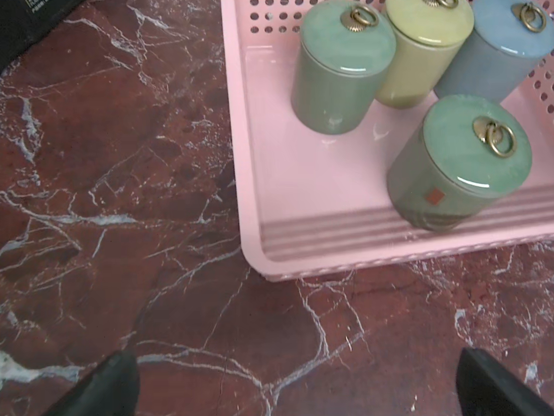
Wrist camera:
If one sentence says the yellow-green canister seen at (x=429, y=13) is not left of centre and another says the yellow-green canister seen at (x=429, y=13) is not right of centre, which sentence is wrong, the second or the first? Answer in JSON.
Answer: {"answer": "the second"}
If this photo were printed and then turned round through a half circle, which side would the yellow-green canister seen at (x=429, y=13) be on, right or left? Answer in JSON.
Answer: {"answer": "left"}
